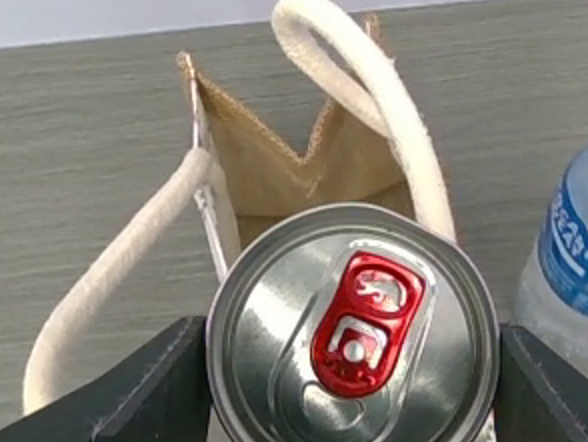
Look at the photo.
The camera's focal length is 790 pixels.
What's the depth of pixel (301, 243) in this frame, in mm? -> Roughly 139 millimetres from the viewpoint.
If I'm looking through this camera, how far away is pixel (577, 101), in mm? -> It's about 460 millimetres away.
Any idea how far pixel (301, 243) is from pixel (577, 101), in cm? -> It comes to 37 centimetres.
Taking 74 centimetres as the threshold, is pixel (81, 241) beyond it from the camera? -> no
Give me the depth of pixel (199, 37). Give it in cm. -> Its depth is about 52 centimetres.
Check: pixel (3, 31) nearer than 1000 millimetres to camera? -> yes
